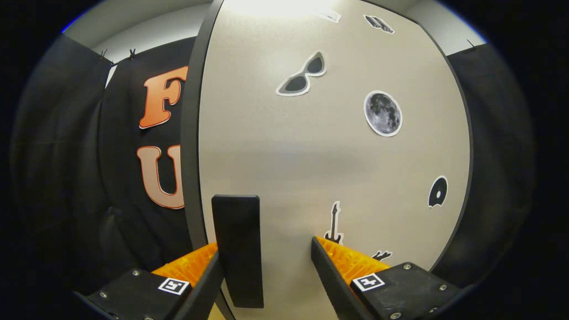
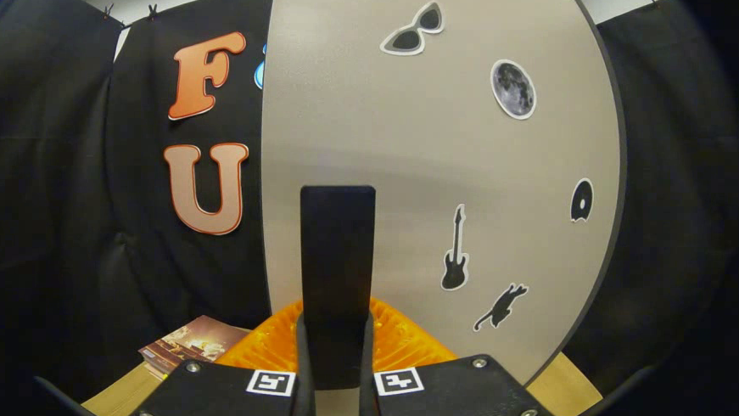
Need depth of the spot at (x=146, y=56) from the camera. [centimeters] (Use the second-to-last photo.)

59.8

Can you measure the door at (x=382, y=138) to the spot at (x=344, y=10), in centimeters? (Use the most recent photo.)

10.8

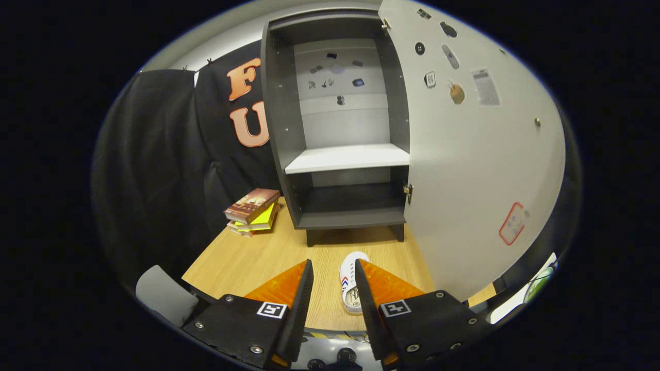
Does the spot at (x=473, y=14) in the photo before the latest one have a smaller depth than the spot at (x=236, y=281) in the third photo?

No.

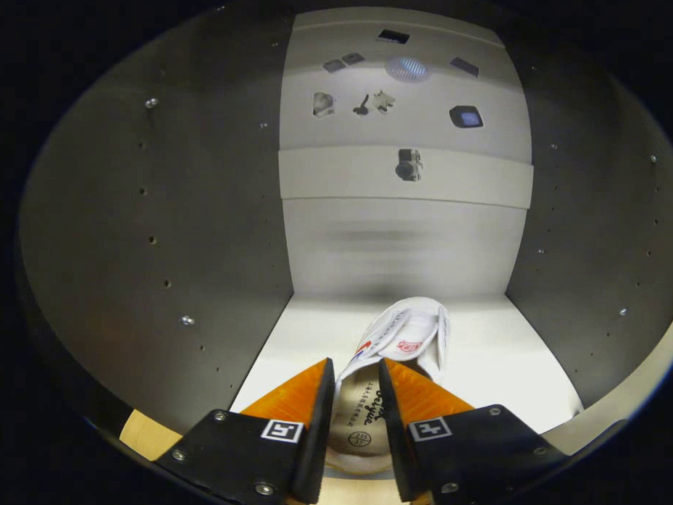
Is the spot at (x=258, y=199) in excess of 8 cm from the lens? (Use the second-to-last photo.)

Yes.

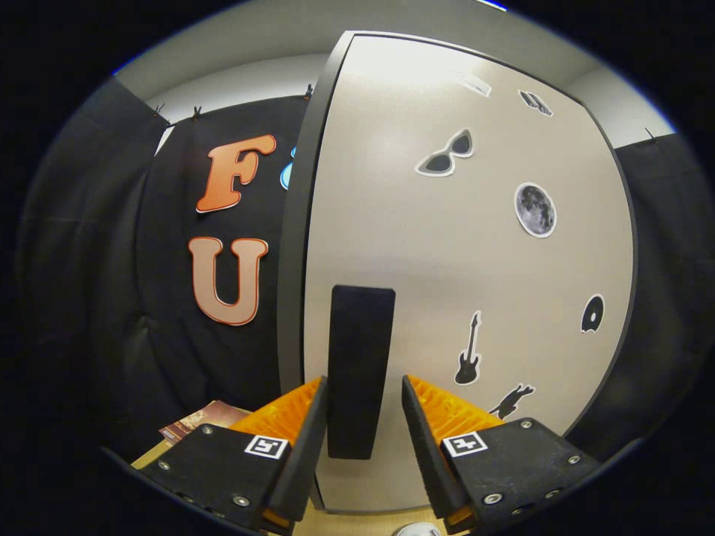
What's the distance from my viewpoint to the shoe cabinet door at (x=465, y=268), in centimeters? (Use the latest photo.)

14.7

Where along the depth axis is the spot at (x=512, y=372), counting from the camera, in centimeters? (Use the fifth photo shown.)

15.1

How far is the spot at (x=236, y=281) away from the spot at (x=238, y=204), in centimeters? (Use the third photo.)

9.4

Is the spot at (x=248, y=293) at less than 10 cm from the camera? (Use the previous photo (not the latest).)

No.

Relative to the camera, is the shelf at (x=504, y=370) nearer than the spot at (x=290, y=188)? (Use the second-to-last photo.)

Yes.

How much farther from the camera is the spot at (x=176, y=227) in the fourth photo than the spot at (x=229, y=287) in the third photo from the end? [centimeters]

3.7

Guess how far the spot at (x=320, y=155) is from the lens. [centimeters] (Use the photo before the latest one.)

27.2

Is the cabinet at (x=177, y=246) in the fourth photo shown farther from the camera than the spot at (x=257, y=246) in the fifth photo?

No.

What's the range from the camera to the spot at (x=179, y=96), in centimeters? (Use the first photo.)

61.5

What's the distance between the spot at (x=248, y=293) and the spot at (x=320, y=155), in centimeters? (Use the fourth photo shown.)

20.1

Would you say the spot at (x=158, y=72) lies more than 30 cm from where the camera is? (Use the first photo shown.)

Yes.

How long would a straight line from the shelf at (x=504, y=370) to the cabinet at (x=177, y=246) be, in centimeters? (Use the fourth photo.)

31.7

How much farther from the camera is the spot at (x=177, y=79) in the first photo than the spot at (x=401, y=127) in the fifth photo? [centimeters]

46.7

